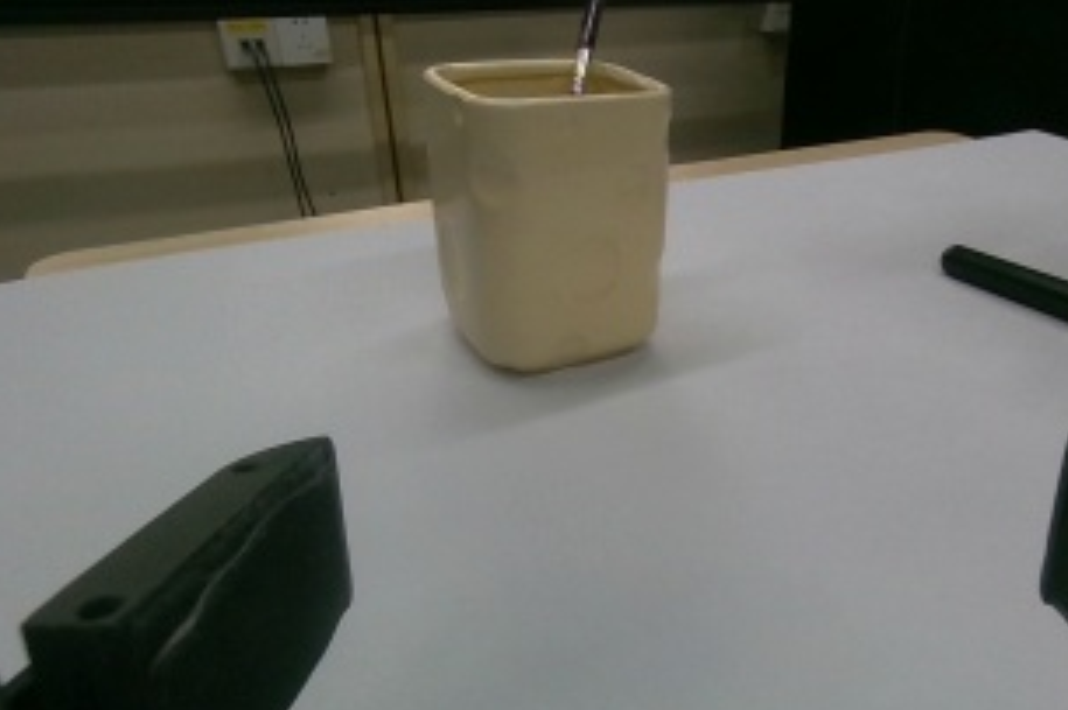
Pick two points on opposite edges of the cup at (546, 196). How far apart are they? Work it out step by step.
Real size ≈ 13.4 cm
Edges: (546, 61), (546, 368)
Size in the image = 368 − 61 = 307 px
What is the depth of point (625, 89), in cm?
30.8
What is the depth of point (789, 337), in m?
0.352
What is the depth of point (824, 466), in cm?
27.0
